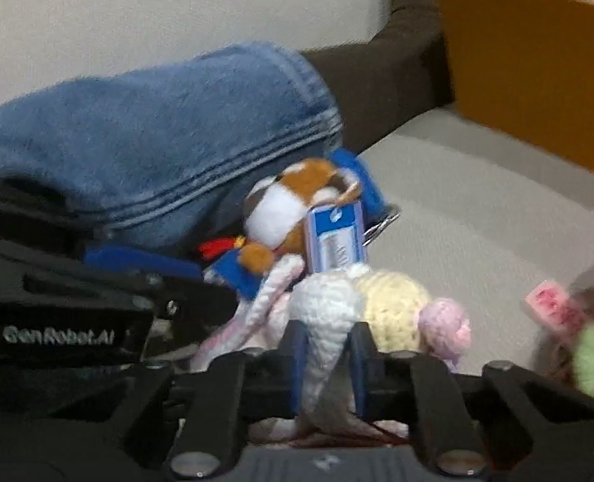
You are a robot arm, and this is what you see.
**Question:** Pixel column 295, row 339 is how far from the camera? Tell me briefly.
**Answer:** About 11.1 cm.

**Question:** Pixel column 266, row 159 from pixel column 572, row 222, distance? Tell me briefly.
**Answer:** Roughly 18.0 cm in a straight line.

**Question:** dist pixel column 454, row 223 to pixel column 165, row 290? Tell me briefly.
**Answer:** It comes to 17.0 cm.

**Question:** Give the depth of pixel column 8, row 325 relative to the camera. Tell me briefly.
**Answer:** It's about 9.2 cm away.

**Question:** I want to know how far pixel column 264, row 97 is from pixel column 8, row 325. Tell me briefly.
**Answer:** About 20.2 cm, straight-line.

